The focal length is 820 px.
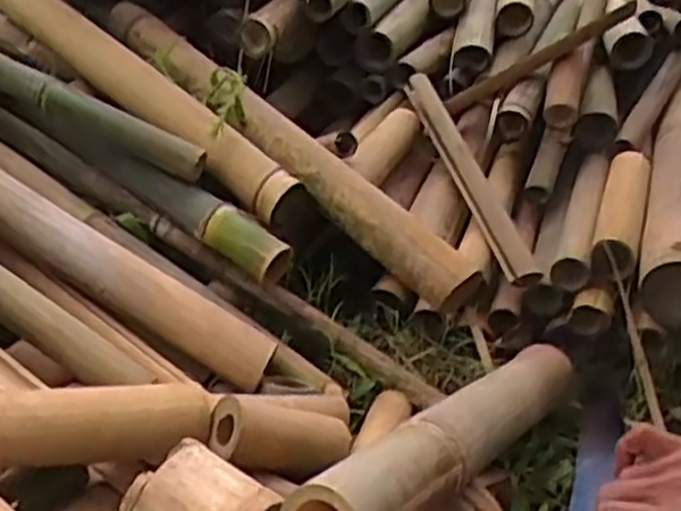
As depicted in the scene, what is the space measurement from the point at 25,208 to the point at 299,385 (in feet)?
1.140

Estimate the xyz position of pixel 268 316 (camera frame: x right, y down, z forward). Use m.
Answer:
(-0.084, 0.070, 0.950)

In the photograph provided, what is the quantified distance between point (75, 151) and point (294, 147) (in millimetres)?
274

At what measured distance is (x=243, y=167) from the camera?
1.006 m

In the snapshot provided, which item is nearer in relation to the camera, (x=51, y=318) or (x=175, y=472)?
(x=175, y=472)

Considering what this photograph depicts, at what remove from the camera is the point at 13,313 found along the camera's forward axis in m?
0.793

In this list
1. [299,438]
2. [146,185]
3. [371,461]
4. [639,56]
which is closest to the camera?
[371,461]

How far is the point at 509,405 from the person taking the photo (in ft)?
2.613

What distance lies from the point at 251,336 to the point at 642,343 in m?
0.446

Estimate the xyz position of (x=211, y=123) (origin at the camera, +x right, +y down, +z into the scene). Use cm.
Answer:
(-15.6, -16.0, 98.4)

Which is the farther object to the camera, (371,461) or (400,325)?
(400,325)

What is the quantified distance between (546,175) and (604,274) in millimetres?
213

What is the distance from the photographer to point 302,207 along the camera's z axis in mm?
963

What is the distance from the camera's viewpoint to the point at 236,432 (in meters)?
0.714

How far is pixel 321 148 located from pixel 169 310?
0.292 meters

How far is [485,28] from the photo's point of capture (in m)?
1.224

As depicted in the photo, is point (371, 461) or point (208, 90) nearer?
point (371, 461)

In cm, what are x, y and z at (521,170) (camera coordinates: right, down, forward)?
(25.1, -11.8, 114.4)

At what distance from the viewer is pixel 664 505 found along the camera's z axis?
0.485m

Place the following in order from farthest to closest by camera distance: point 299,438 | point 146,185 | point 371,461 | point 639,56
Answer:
point 639,56, point 146,185, point 299,438, point 371,461

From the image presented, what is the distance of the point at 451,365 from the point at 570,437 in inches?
5.96

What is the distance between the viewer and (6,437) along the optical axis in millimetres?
646

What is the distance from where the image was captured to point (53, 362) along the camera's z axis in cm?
79.8
